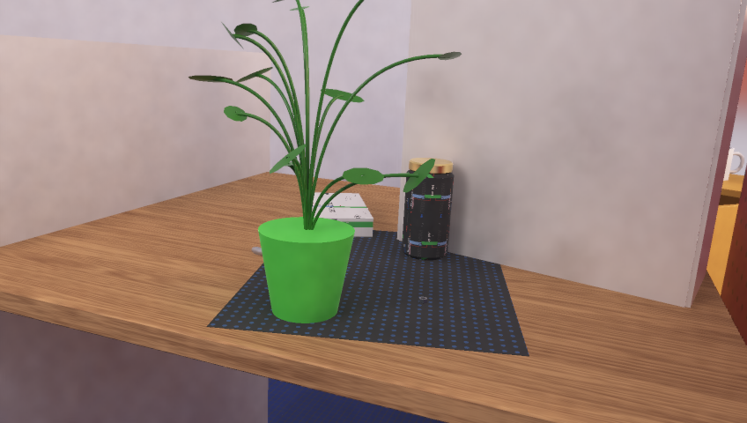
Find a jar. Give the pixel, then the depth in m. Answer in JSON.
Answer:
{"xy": [428, 211], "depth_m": 0.903}

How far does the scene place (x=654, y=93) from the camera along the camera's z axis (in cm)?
76.6

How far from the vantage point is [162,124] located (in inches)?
46.77

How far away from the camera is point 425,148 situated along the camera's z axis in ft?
3.170

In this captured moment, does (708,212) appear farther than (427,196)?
No

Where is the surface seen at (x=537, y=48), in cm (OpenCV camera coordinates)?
(22.9, -22.7, 83.9)

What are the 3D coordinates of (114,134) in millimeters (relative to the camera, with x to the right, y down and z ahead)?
(-463, -137, 1072)

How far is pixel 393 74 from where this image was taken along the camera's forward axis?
4.526 metres

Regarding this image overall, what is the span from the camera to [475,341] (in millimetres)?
659

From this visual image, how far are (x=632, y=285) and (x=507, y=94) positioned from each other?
318mm

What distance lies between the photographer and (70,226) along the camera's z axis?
1009mm

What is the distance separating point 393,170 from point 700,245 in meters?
4.002

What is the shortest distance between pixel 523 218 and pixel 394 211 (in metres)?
0.379

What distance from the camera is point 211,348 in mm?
636

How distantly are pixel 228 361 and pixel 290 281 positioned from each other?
0.106 meters

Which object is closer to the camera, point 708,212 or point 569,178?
point 708,212

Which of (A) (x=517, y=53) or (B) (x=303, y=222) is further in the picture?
(A) (x=517, y=53)

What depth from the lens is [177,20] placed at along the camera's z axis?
127.14 inches
